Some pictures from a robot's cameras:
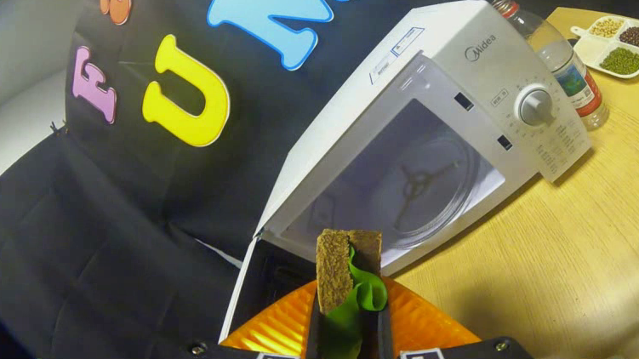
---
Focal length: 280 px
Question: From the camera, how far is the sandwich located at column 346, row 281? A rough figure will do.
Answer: 115 millimetres

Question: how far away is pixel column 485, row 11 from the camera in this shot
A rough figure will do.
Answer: 146 millimetres

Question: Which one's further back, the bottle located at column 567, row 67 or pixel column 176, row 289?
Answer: pixel column 176, row 289

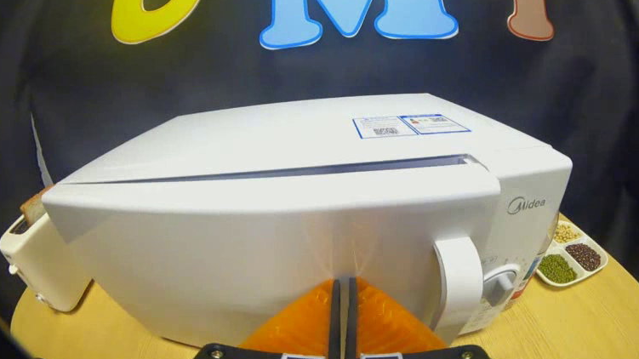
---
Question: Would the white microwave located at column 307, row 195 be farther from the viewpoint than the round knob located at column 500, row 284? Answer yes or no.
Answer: no

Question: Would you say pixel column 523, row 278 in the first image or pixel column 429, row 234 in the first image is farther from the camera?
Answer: pixel column 429, row 234 in the first image

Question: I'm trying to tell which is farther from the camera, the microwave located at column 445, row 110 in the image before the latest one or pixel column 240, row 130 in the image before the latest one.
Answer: pixel column 240, row 130 in the image before the latest one

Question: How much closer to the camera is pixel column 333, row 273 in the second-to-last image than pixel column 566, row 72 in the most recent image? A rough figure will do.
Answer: 249 millimetres

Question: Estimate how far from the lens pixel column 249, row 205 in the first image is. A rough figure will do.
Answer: 868 millimetres

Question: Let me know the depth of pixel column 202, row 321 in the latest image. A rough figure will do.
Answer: 185 millimetres

